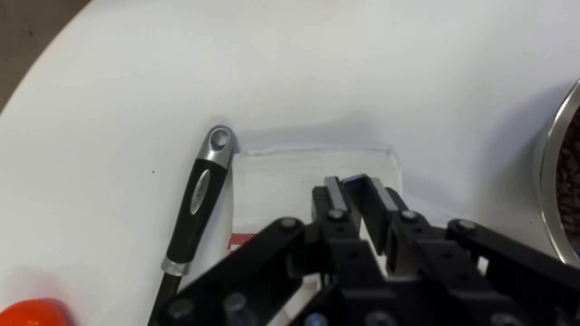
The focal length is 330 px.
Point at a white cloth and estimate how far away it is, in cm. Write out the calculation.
Location: (278, 172)
Opposite edges: (233, 201), (385, 148)
Apparent size = √((385 − 233)² + (201 − 148)²) = 161 px
Real size ≈ 12.9 cm
Distance = focal length × real size ÷ apparent size = 330 × 12.9 ÷ 161 = 26.4 cm
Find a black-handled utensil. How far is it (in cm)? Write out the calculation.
Location: (212, 163)
Opposite edges: (176, 222), (203, 231)
Apparent size = √((203 − 176)² + (231 − 222)²) = 28 px
Real size ≈ 2.3 cm
Distance = focal length × real size ÷ apparent size = 330 × 2.3 ÷ 28 = 27.1 cm
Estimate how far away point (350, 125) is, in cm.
29.0
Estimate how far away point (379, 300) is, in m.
0.077
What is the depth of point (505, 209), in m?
0.294
